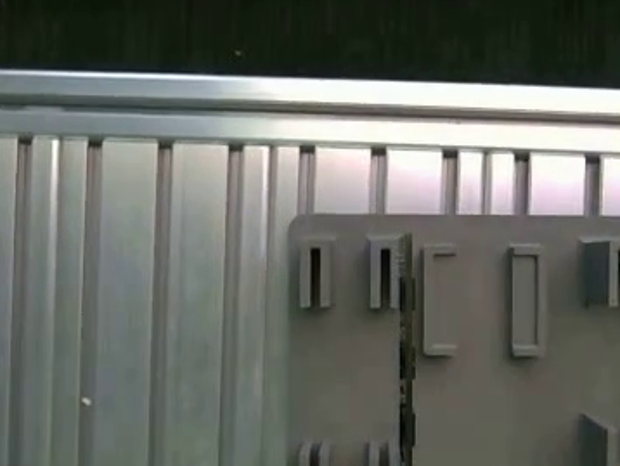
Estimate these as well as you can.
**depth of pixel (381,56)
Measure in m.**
1.187 metres

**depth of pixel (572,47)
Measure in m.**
1.167 metres

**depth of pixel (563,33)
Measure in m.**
1.169 metres

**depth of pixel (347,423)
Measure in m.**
0.369 metres

